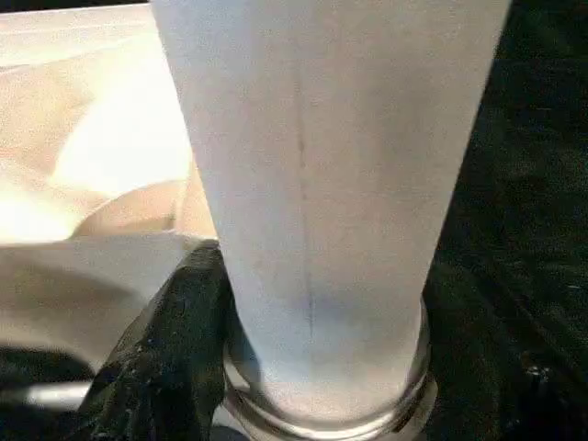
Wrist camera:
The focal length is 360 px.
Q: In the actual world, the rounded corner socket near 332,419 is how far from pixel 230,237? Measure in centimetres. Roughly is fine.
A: That's roughly 5 cm.
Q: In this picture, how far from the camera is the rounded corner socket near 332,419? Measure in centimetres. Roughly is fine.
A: The depth is 8 cm.
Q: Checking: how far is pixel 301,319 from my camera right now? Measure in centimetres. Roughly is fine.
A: I'd estimate 7 cm.
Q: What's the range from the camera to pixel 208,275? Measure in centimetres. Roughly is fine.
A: Roughly 8 cm from the viewpoint.
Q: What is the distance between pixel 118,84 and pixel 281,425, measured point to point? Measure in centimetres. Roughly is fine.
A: I get 23 cm.
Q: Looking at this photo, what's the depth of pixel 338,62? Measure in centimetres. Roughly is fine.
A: It's 5 cm away.
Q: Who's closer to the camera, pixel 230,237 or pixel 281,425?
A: pixel 230,237
